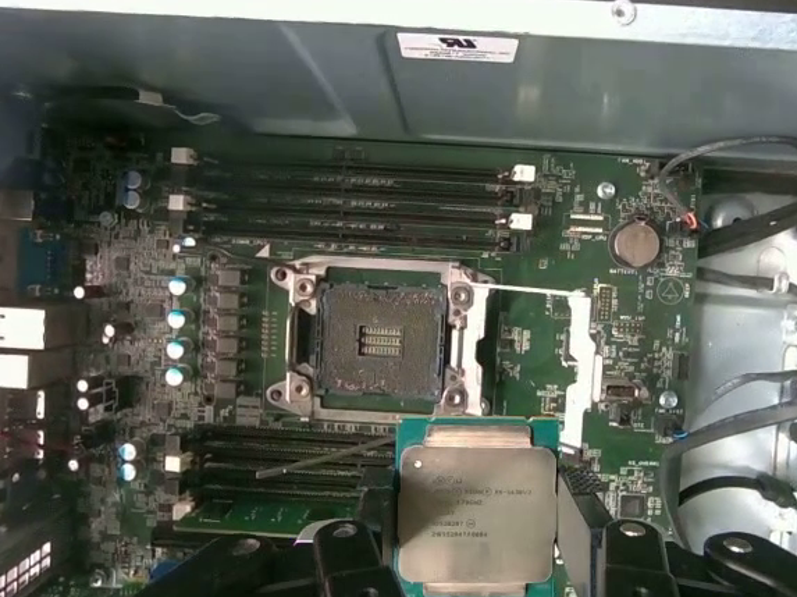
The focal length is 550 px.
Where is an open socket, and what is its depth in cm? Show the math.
Pixel: (380, 343)
Edge pixels: (287, 336), (478, 343)
Apparent size = √((478 - 287)² + (343 - 336)²) = 191 px
Physical size ≈ 8.7 cm
Distance from the camera = focal length × physical size / apparent size = 550 × 8.7 / 191 = 25.1 cm
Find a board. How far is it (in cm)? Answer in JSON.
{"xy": [557, 202], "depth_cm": 25.4}
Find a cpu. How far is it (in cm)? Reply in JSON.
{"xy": [475, 518], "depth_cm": 14.6}
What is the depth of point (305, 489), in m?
0.26
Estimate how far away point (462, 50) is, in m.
0.14
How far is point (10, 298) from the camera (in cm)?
23.7
